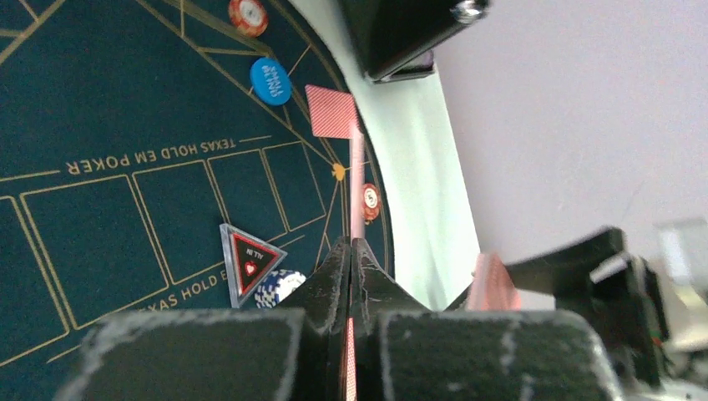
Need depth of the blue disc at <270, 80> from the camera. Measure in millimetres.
378 mm

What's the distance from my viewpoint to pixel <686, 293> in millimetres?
197 mm

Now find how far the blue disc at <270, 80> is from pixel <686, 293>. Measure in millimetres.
374 mm

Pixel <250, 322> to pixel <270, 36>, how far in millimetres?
421 mm

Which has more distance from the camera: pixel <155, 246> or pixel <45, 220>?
pixel <155, 246>

